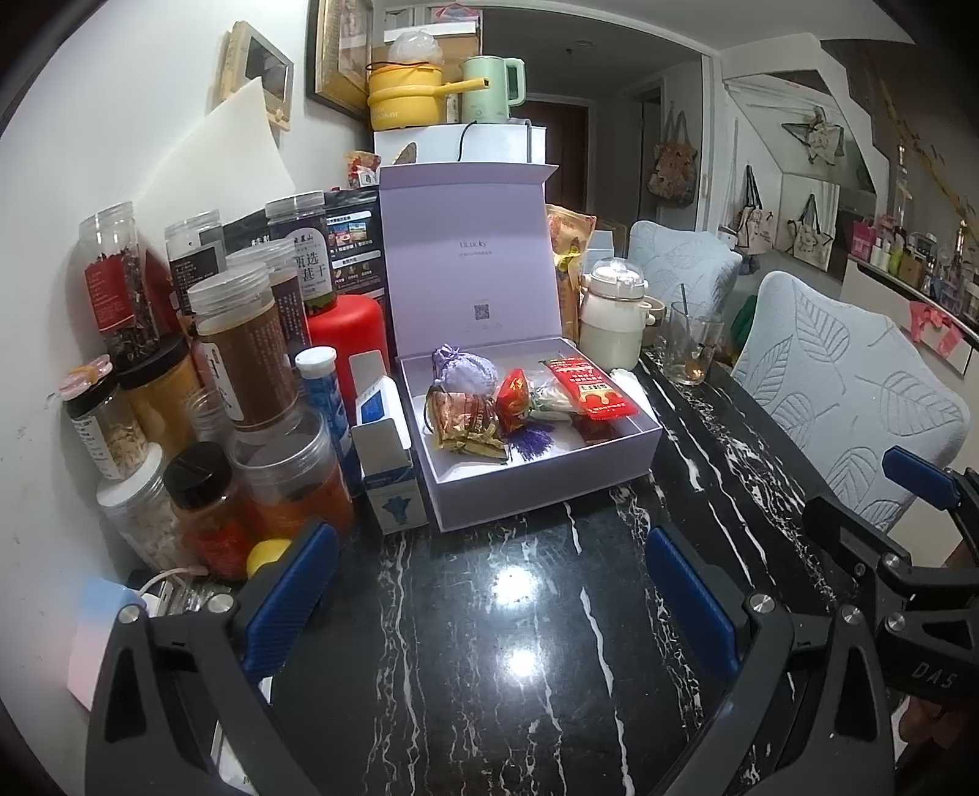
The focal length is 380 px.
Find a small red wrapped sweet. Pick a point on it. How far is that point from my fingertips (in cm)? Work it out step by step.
Where the fingertips would meet: pixel (486, 512), depth: about 13.1 cm
Small red wrapped sweet: pixel (514, 401), depth: about 38.7 cm
Ahead = object depth - fingertip depth = 38.7 - 13.1 = 25.6 cm
Right of the fingertips: about 2.9 cm
Down from the fingertips: about -4.7 cm
Distance = sqrt(ahead^2 + right^2 + down^2) = sqrt(25.6^2 + 2.9^2 + (-4.7)^2) = 26.2 cm
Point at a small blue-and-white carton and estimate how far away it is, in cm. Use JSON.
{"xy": [392, 472], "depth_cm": 27.3}
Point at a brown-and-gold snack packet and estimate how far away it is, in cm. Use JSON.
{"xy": [465, 423], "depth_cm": 37.5}
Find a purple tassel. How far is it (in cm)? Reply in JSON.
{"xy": [533, 441], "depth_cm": 40.3}
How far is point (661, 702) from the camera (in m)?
0.178
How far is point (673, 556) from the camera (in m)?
0.085
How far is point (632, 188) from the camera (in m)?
2.722
